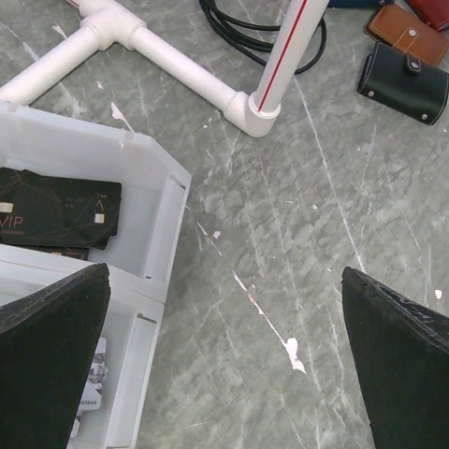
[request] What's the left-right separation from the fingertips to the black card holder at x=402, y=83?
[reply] 19.8 cm right
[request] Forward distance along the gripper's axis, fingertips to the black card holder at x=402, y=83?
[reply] 36.2 cm
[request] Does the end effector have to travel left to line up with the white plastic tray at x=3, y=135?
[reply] Yes
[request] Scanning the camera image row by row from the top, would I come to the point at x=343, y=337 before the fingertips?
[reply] No
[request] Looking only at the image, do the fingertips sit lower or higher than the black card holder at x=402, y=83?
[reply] Lower
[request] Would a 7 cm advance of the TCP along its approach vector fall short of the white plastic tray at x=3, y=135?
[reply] Yes
